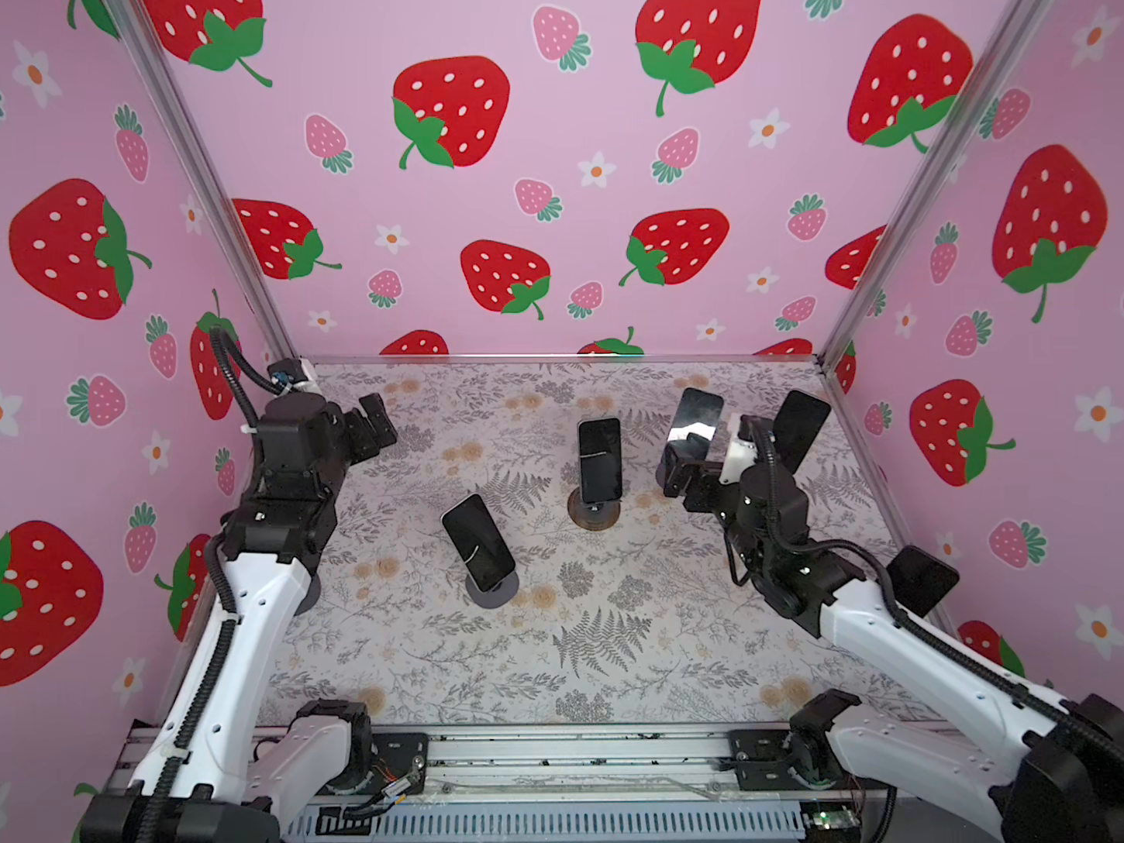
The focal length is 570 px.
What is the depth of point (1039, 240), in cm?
75.5
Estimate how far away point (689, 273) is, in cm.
111.1
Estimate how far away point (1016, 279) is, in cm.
80.2
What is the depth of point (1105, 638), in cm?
66.7
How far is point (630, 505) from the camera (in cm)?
100.8
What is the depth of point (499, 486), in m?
1.032
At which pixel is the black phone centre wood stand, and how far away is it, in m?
(600, 442), 0.909 m
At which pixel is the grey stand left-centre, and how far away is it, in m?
(493, 597), 0.899 m
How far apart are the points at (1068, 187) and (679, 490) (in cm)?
61.8
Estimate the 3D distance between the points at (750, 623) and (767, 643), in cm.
3.5
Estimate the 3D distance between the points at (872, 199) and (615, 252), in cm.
45.4
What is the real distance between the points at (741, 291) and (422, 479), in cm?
73.6
